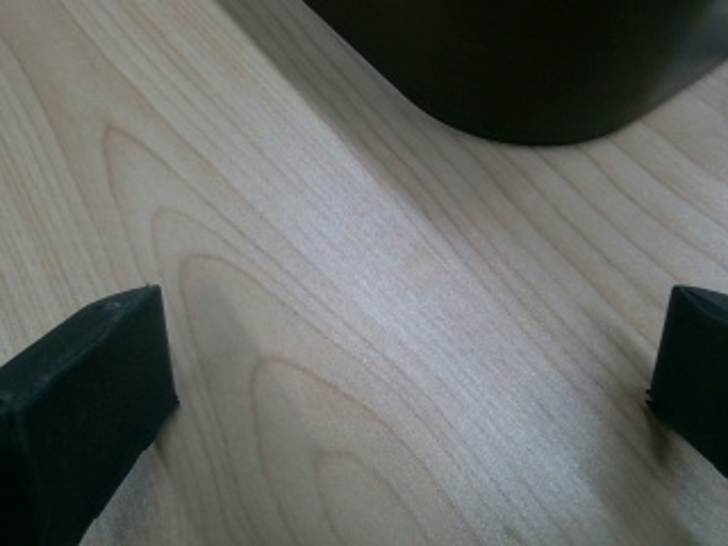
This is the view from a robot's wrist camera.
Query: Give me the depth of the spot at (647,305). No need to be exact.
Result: 10 cm
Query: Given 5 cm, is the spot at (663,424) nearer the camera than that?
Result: nope
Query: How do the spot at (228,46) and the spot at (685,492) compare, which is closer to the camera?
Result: the spot at (685,492)
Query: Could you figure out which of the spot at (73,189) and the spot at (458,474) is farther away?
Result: the spot at (73,189)
